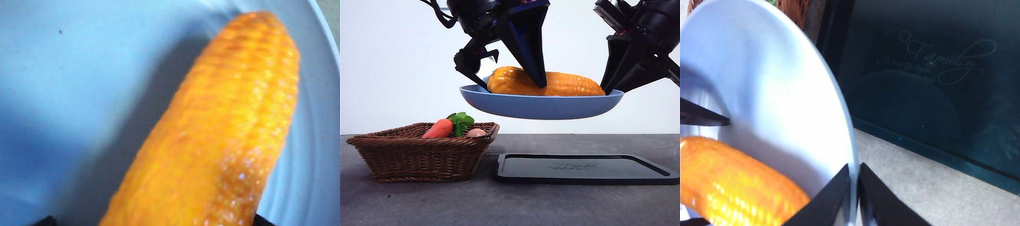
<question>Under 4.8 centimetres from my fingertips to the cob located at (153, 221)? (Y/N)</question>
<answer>Y</answer>
